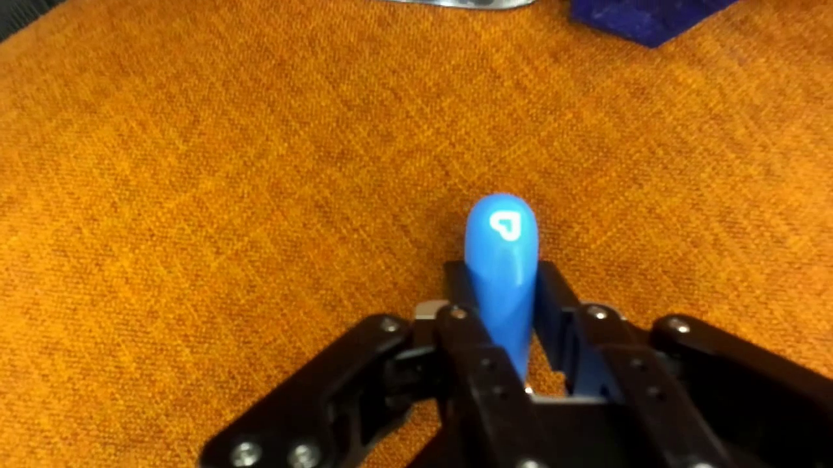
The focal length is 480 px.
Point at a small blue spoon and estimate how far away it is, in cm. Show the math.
Position in the image: (501, 244)
Edge pixels: (473, 287), (533, 287)
Size in the image = 533 − 473 = 60 px
True size ≈ 1.9 cm
Distance from the camera = focal length × true size / size in the image = 480 × 1.9 / 60 = 15.2 cm
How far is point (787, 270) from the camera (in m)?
0.170
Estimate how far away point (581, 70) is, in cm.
18.7
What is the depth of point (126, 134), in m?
0.187
